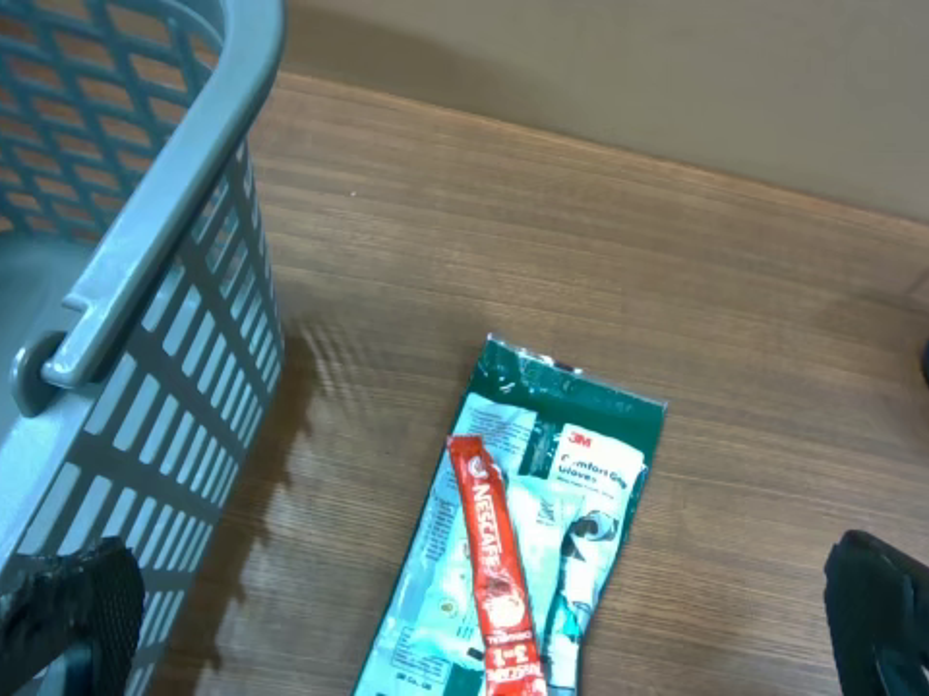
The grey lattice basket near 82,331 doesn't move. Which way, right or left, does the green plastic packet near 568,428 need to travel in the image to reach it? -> Left.
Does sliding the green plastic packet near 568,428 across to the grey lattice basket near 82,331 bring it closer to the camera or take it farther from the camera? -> Closer.
